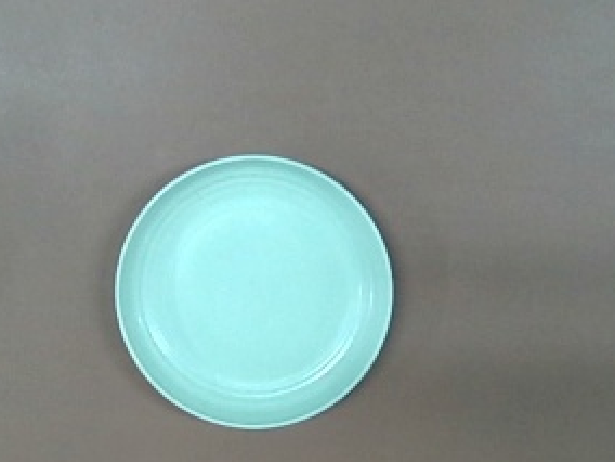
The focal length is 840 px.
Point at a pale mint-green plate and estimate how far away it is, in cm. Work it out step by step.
Position in the image: (254, 272)
Edges: (115, 292), (393, 292)
Apparent size = 393 - 115 = 278 px
True size ≈ 20.0 cm
Depth = focal length × true size / apparent size = 840 × 20.0 / 278 = 60.4 cm
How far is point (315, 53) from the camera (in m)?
0.602
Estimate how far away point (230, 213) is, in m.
0.614
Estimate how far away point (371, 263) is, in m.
0.607
